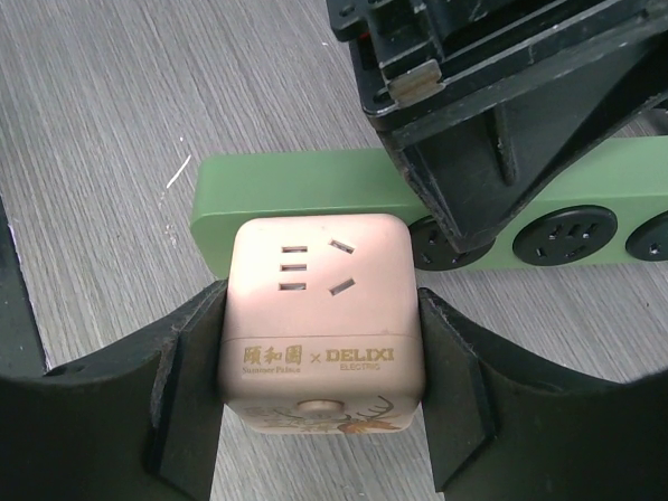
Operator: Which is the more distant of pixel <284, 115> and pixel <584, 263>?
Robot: Pixel <284, 115>.
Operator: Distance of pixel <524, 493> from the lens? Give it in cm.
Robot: Around 7.1 centimetres.
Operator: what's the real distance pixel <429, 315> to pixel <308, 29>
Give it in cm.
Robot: Around 23.4 centimetres.
